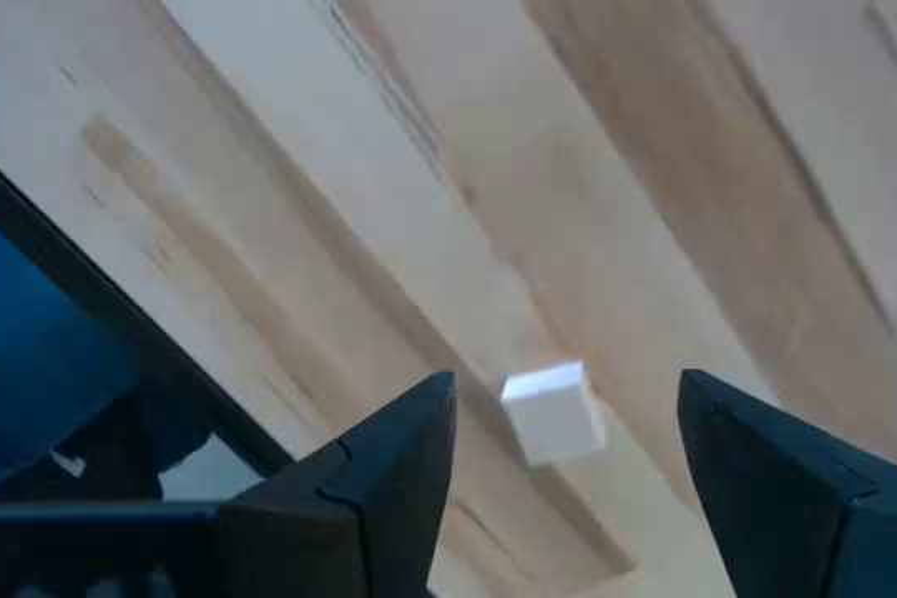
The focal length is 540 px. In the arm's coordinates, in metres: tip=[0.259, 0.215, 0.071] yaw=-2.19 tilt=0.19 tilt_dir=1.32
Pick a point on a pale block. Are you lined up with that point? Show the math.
Pale block: at (552, 412)
Where the gripper would land: (596, 259)
Error right in the picture ≈ -0.013 m
Error up in the picture ≈ -0.063 m
Picture right, in the arm's axes = (cos(yaw), sin(yaw)) = (cos(-2.19), sin(-2.19)) = (-0.580, -0.814)
Picture up, in the arm's axes = (-sin(yaw), cos(yaw)) = (0.814, -0.580)
Move = error right · picture right + error up · picture up = -0.013 · (-0.580, -0.814) + (-0.063) · (0.814, -0.580) = (-0.044, 0.047) m
Goal = tip + move = (0.259, 0.215) + (-0.044, 0.047) = (0.215, 0.262) m
Length of the move = √((-0.044)² + 0.047²) = 0.064 m
Lined up (within 0.02 m)? 0.064 ≥ 0.02, so no
